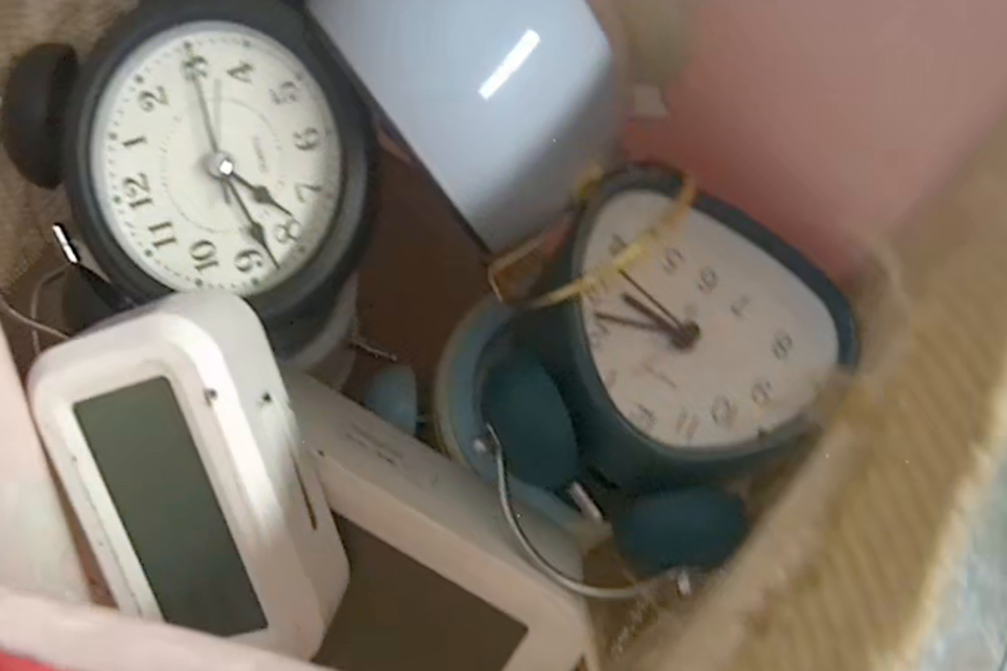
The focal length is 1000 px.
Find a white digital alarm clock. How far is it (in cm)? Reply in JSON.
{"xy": [165, 417], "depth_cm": 22.9}
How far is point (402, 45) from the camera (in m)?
0.251
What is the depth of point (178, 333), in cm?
22.3
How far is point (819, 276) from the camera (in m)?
0.278
